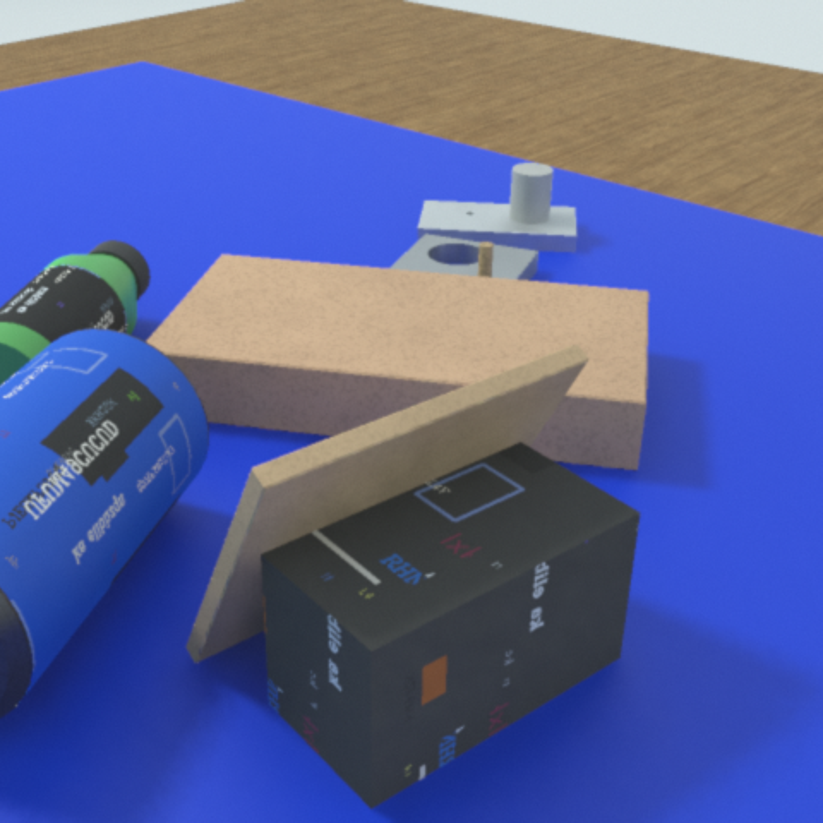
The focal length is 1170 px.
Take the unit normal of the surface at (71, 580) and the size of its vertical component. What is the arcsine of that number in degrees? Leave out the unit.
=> 9
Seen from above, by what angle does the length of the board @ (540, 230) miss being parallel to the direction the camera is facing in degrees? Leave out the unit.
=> 85
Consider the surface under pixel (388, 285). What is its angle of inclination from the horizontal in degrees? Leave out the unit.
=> 0
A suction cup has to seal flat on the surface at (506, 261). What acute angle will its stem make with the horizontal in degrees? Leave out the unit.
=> 90
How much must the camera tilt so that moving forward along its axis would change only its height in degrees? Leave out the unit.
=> 60
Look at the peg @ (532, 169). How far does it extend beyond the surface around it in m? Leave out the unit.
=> 0.03
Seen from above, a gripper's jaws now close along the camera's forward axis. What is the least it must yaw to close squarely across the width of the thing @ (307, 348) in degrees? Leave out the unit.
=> 10
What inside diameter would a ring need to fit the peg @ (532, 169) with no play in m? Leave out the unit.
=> 0.02
